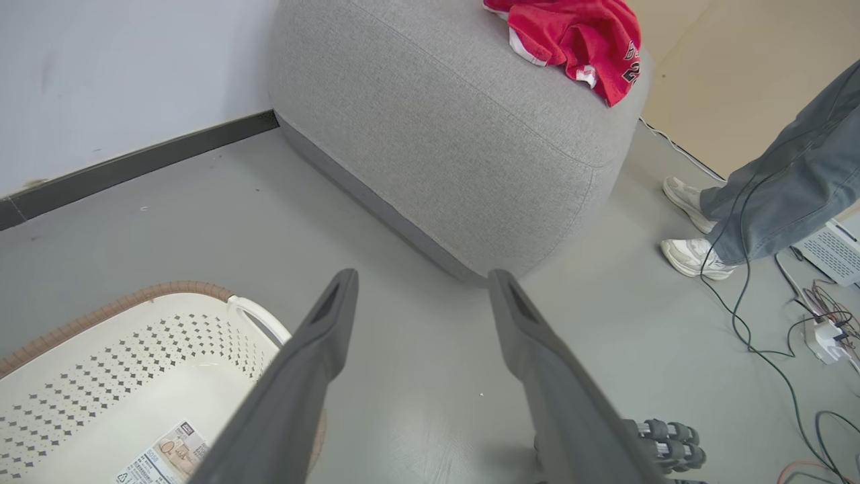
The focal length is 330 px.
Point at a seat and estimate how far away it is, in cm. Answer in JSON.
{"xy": [444, 134], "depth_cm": 41.1}
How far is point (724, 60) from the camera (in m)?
1.365
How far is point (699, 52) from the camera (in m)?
1.416
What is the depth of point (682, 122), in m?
1.567
